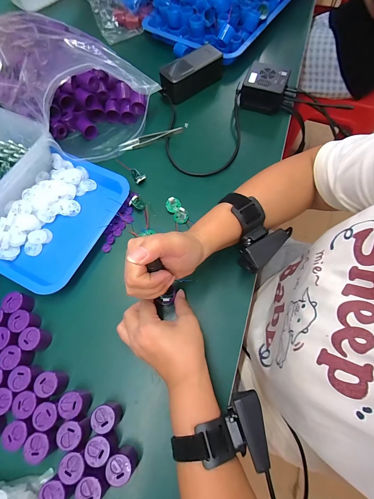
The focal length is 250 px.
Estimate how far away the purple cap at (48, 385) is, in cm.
32.3
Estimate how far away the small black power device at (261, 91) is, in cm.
50.0
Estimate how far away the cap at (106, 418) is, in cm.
30.6
